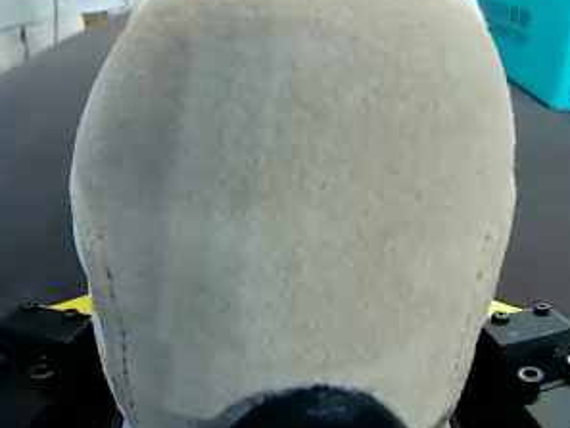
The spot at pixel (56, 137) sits 0.26 m from the camera.
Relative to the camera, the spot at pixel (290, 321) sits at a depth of 0.06 m.
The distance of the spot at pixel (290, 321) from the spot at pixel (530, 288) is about 0.15 m.
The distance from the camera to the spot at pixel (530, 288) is 0.16 m.
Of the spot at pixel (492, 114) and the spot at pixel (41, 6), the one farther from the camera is the spot at pixel (41, 6).
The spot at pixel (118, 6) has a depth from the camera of 1.69 m.
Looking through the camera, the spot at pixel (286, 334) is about 0.06 m away.
